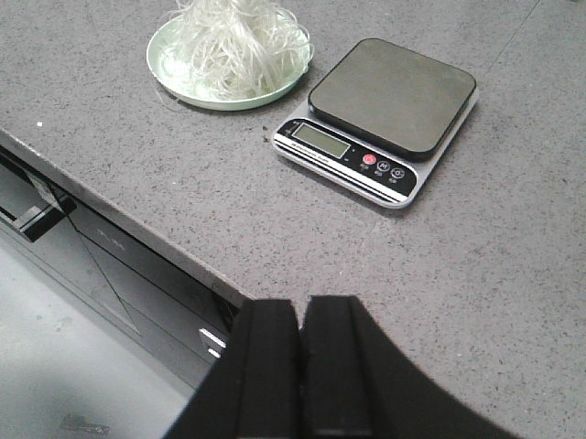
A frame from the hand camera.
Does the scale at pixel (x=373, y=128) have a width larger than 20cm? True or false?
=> False
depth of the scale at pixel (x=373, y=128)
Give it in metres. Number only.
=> 0.423
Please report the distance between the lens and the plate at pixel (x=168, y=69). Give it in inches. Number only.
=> 19.6
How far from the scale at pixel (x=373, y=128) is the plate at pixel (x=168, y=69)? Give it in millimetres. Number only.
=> 238
